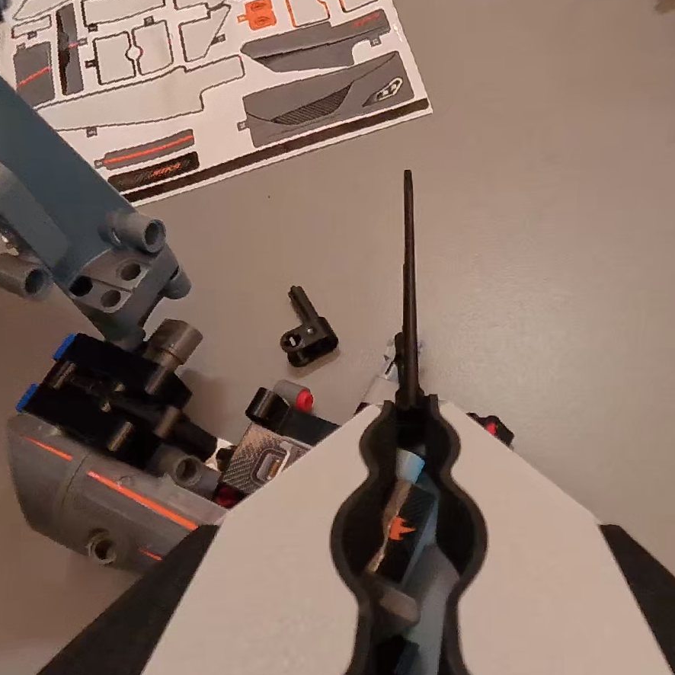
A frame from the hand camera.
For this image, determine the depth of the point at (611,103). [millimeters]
206

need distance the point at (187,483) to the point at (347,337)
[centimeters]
6.4

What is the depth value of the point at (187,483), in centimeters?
14.6

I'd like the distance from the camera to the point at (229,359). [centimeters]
19.0

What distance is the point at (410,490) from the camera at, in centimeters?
13.6

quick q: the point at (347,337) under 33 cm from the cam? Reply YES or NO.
YES

